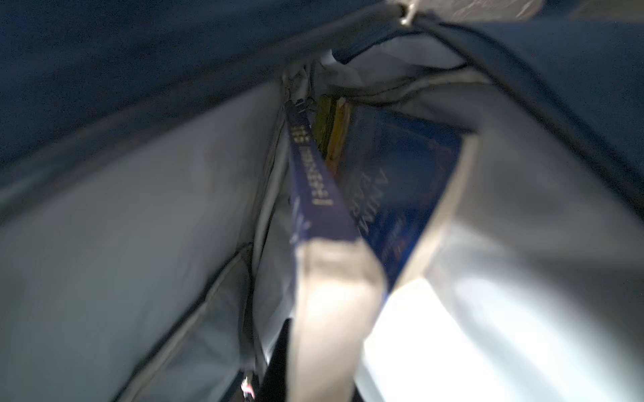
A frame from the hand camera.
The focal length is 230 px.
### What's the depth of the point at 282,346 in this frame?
Close to 2.6 inches.

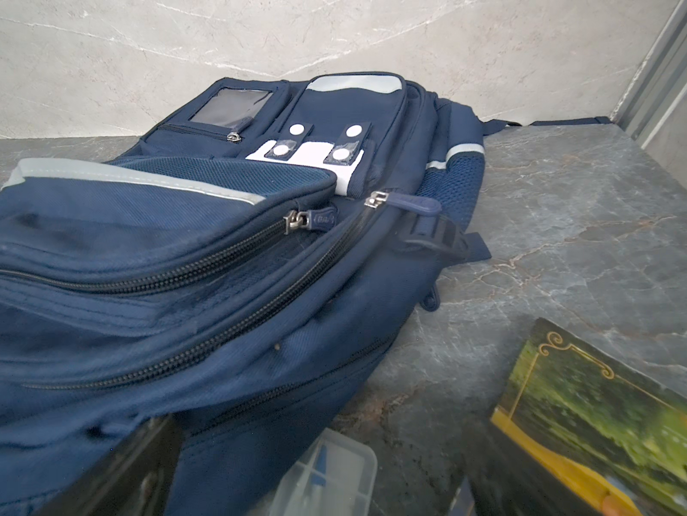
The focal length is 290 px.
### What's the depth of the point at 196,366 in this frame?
Close to 3.9 inches.

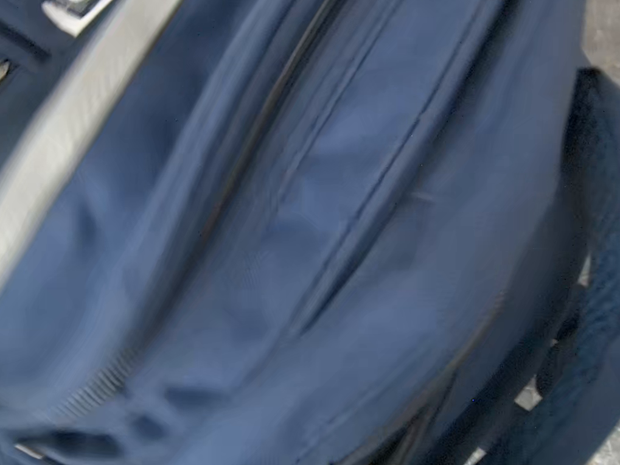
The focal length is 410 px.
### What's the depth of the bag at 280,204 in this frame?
Close to 3.7 inches.

